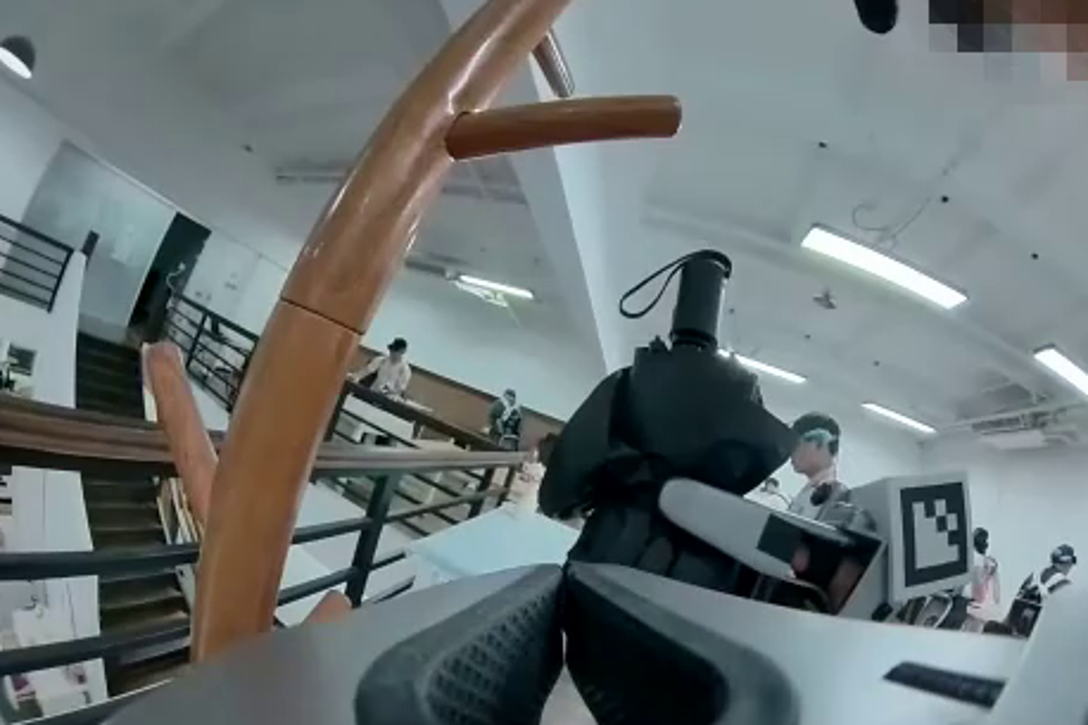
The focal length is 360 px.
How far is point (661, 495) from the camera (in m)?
0.178
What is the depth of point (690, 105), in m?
2.216
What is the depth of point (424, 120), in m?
0.116
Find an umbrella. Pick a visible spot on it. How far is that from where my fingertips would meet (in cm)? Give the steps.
Where the fingertips would meet: at (588, 555), depth ≈ 11.0 cm
Umbrella: at (673, 440), depth ≈ 18.5 cm
Forward = object depth - fingertip depth = 18.5 - 11.0 = 7.5 cm
Right of the fingertips ≈ 5.0 cm
Down from the fingertips ≈ -2.6 cm
Straight-line distance = sqrt(forward^2 + right^2 + down^2) = sqrt(7.5^2 + 5.0^2 + (-2.6)^2) = 9.4 cm
